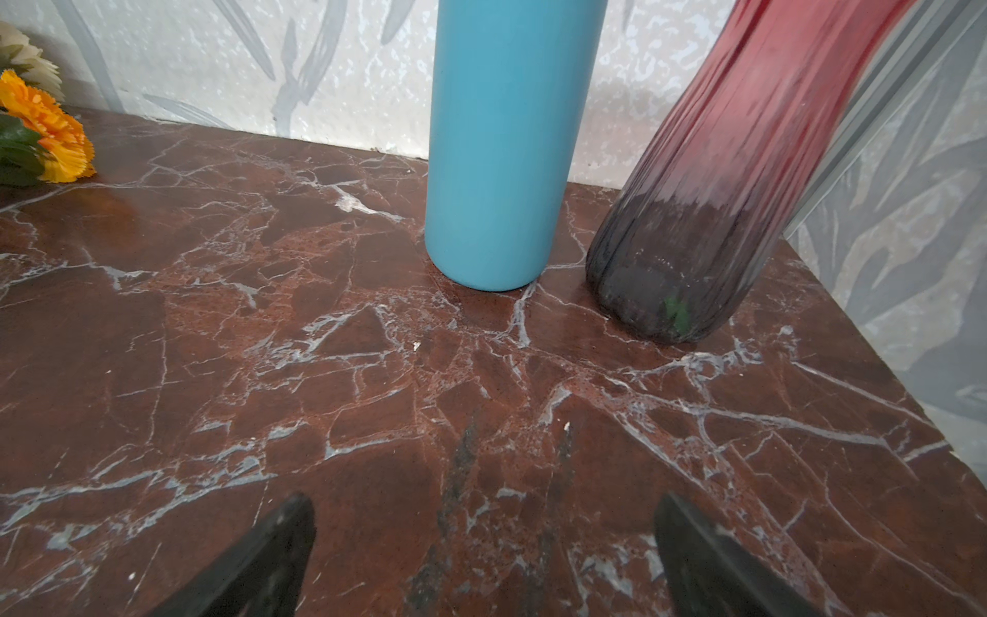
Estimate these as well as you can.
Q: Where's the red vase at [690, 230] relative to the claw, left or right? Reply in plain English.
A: I'm going with right.
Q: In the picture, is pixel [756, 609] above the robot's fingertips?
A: No.
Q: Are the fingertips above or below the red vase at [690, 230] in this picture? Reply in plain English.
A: The fingertips appear below the red vase at [690, 230] in the picture.
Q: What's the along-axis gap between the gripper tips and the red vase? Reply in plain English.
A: 136 millimeters forward.
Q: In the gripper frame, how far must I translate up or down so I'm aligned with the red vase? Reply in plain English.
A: The red vase is 36 millimeters up.
